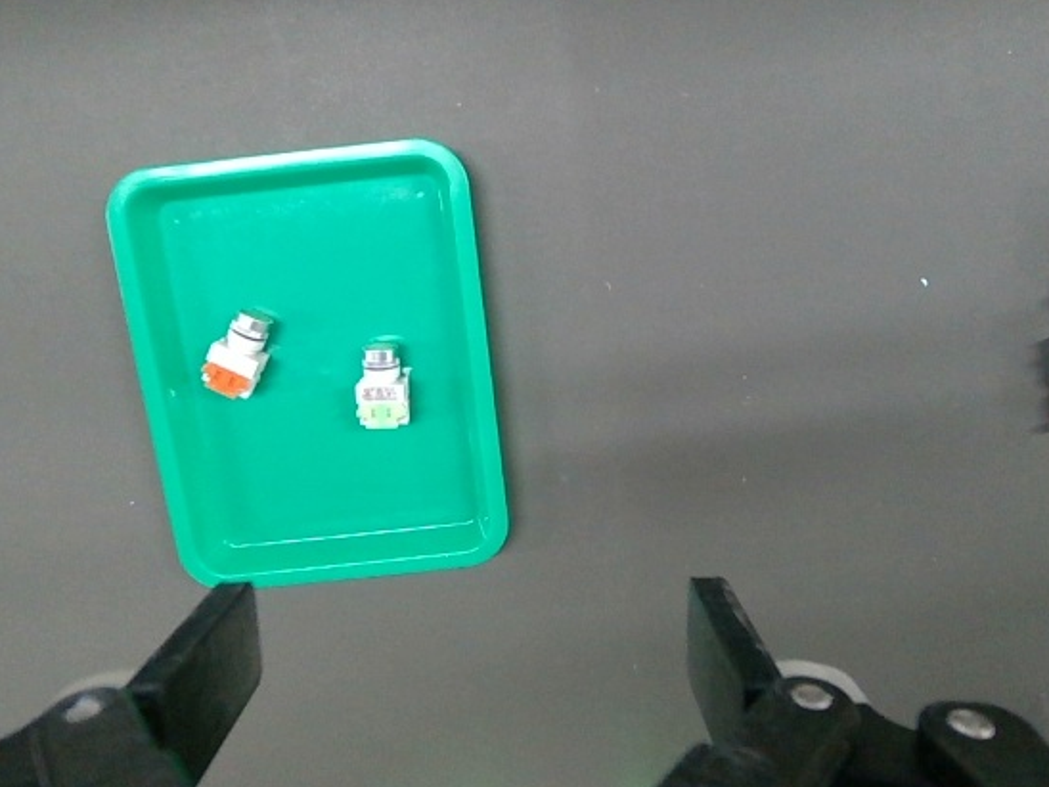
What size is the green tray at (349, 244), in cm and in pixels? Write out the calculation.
Actual size ≈ 33.1 cm
Edges: (282, 155), (332, 579)
Size in pixels = sqrt((332 - 282)^2 + (579 - 155)^2) = 427 px
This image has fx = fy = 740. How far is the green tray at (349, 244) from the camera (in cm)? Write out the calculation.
Depth = focal length * actual size / size in pixels = 740 * 33.1 / 427 = 57.4 cm
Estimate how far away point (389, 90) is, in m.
0.55
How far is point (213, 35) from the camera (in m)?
0.54
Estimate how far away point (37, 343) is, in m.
0.58
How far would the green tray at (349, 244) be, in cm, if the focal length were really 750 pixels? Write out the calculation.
Depth = focal length * actual size / size in pixels = 750 * 33.1 / 427 = 58.1 cm
